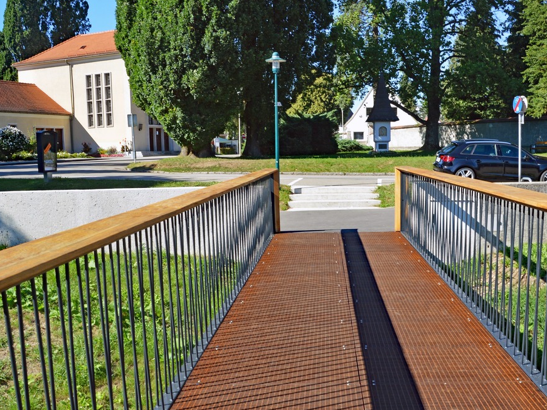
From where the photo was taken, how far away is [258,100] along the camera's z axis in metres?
34.9

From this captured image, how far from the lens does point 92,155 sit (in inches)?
1858

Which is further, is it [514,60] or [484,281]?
[514,60]

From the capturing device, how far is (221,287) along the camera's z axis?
600 cm

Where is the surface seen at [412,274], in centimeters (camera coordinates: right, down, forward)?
(160, 80, 740)

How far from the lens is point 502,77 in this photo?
37853 millimetres

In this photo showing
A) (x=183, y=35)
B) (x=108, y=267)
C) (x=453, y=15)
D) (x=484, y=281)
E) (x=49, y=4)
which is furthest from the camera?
(x=49, y=4)

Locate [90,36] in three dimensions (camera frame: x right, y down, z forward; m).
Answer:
(-15.03, -13.85, 54.37)

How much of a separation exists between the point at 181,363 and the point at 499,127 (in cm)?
4242

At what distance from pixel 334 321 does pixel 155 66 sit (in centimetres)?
2918

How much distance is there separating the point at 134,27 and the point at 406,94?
1734 centimetres

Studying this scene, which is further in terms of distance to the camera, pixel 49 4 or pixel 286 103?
pixel 49 4

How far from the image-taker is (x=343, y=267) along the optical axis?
302 inches

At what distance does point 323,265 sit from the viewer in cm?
779

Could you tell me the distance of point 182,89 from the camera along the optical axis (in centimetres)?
3222

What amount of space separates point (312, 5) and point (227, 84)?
327 inches

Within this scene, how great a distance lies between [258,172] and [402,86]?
3392cm

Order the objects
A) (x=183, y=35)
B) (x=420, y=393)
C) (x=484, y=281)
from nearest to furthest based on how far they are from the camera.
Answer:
(x=420, y=393) → (x=484, y=281) → (x=183, y=35)

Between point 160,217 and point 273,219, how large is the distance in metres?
7.26

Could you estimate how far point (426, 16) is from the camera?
3891 centimetres

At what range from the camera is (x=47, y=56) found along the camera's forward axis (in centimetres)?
5264

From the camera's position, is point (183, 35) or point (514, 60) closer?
point (183, 35)

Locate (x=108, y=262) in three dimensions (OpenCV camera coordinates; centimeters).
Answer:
(-269, 95, 1074)
